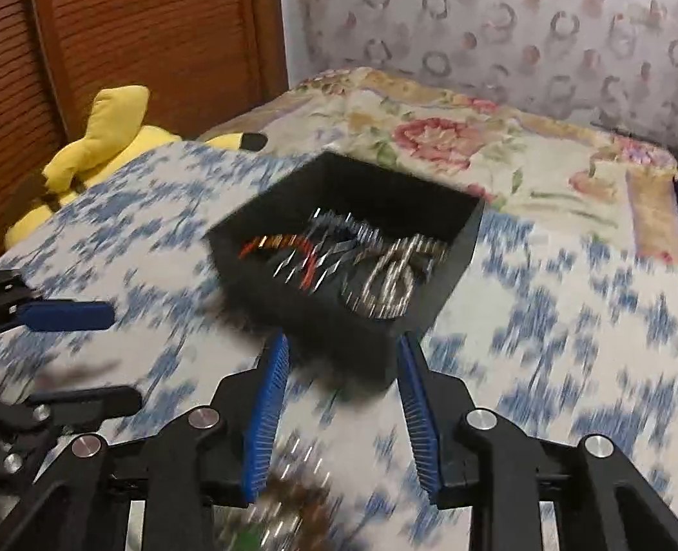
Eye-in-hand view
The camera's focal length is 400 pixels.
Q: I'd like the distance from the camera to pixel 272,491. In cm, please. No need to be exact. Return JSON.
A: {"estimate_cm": 16}
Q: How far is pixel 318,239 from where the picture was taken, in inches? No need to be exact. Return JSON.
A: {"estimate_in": 12}
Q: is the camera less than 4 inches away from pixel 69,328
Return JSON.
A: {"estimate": false}
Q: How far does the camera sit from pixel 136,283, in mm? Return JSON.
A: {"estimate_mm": 282}
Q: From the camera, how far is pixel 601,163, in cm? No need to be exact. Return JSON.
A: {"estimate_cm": 92}
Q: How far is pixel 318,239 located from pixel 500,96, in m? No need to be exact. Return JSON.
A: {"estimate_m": 1.93}
